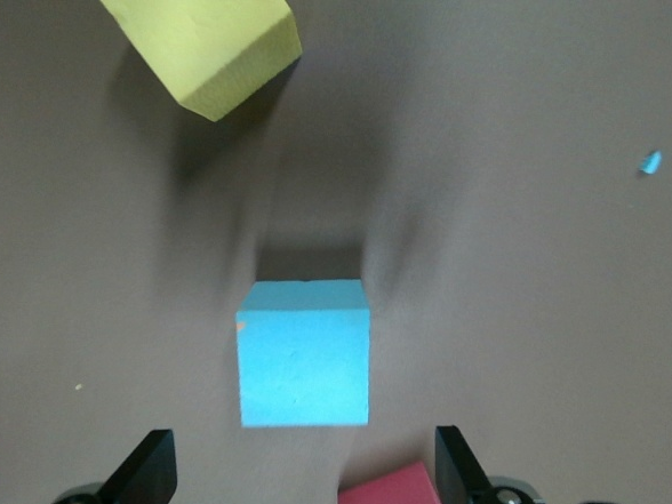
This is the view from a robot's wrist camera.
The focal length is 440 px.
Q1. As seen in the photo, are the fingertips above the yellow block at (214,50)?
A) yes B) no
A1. B)

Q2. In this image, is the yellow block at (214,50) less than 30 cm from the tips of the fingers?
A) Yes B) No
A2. A)

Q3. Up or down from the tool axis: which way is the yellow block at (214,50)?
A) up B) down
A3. A)

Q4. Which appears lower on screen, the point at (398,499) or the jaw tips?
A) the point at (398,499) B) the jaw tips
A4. A)

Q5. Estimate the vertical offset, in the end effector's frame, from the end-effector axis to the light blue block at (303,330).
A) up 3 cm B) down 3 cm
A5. A)

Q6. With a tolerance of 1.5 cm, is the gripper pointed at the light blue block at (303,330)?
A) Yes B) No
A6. B)

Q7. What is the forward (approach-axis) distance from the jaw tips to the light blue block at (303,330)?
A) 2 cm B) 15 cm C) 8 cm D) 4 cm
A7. D)

